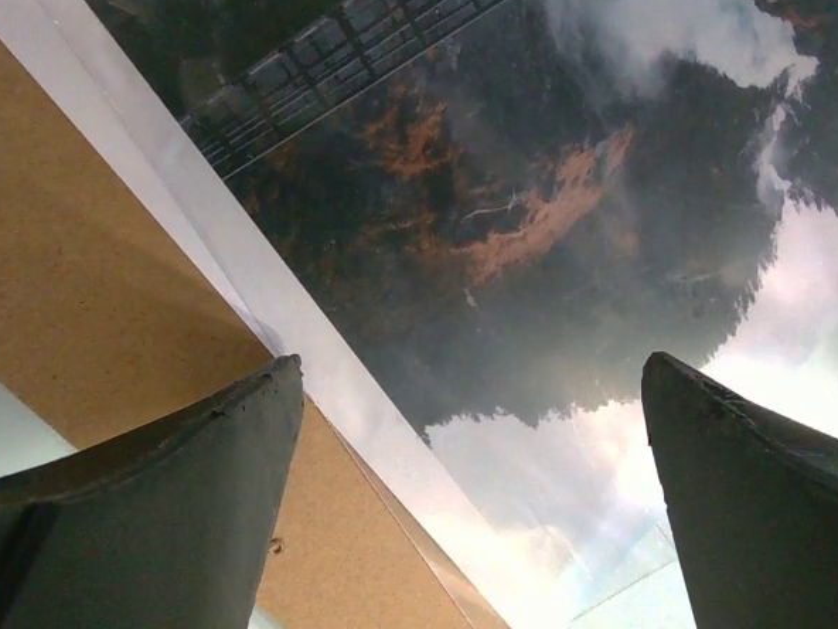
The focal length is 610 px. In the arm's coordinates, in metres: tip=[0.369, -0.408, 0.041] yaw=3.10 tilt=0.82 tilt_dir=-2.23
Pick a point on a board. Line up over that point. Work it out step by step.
Board: pixel (27, 231)
Where the gripper would land: (421, 339)
Gap right in the picture ≈ -0.086 m
Gap up in the picture ≈ 0.037 m
Picture right, in the arm's axes = (cos(yaw), sin(yaw)) = (cos(3.10), sin(3.10)) = (-0.999, 0.042)
Picture up, in the arm's axes = (-sin(yaw), cos(yaw)) = (-0.042, -0.999)
Move = gap right × picture right + gap up × picture up = -0.086 × (-0.999, 0.042) + 0.037 × (-0.042, -0.999) = (0.084, -0.041) m
New position = tip + move = (0.369, -0.408) + (0.084, -0.041) = (0.453, -0.449) m
Distance to move = √(0.084² + (-0.041)²) = 0.093 m
Lined up to begin with (within 0.02 m)? 0.093 ≥ 0.02, so no
